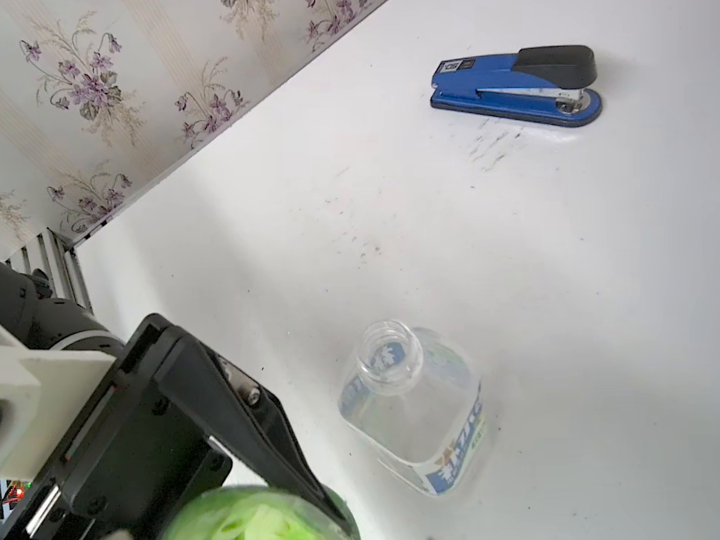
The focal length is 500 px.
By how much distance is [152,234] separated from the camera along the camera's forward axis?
59.6 centimetres

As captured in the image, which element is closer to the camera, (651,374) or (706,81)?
(651,374)

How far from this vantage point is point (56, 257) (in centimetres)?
62.1

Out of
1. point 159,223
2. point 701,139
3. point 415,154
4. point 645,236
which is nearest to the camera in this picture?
point 645,236

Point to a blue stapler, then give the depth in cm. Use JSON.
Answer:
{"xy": [516, 87], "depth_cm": 51.1}

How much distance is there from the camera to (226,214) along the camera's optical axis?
0.578 m

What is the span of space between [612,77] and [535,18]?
12.0 cm

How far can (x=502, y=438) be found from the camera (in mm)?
391

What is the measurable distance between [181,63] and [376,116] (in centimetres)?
28.6

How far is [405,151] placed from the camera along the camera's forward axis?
21.87 inches

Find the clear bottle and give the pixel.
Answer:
(415, 405)

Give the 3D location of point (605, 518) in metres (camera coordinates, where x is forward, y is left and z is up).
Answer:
(0.354, -0.152, -0.150)

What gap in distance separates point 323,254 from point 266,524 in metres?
0.397

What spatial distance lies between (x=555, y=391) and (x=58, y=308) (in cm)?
34.4

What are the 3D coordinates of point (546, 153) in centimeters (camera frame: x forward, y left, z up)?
(50.9, -16.5, 9.9)

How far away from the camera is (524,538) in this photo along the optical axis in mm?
357

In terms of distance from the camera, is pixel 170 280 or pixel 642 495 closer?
pixel 642 495

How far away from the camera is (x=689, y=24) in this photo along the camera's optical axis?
54.2cm

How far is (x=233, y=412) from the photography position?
0.168 meters
